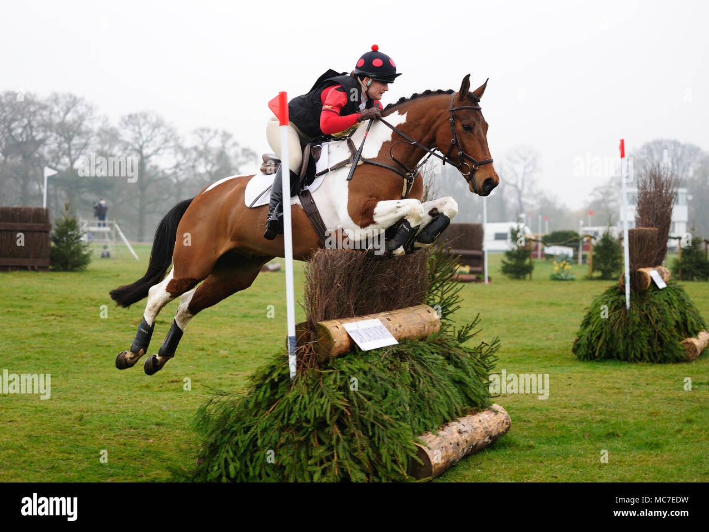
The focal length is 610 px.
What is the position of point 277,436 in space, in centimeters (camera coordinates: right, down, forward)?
(-43, 94, 335)

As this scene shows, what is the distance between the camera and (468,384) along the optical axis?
4.41 meters

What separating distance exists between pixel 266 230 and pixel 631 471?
2786 millimetres

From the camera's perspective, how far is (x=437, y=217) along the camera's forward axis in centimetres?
393

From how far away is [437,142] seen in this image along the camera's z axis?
3.97 meters

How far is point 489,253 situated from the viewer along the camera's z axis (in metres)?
40.2

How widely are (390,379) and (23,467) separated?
238cm

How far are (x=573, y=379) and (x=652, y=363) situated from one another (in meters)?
1.48

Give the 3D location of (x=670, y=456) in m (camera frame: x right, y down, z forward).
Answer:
(2.11, 1.27, 4.06)

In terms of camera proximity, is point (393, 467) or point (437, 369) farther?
point (437, 369)

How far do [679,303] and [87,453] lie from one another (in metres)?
7.21

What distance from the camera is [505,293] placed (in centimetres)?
1496

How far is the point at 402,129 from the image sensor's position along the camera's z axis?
13.3 feet

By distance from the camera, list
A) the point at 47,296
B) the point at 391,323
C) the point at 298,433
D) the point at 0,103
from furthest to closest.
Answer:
the point at 0,103 > the point at 47,296 > the point at 391,323 > the point at 298,433

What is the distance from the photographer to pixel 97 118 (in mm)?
37757

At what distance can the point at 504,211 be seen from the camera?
203ft

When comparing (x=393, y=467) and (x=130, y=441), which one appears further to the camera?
(x=130, y=441)

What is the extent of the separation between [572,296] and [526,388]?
30.1ft

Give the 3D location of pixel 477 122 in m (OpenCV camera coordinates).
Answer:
(0.78, -0.91, 3.86)

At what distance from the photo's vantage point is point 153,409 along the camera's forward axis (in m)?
5.38

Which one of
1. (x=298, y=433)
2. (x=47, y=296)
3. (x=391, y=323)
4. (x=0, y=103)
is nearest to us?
(x=298, y=433)

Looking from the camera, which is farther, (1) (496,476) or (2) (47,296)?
(2) (47,296)

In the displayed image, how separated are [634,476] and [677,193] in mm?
6987
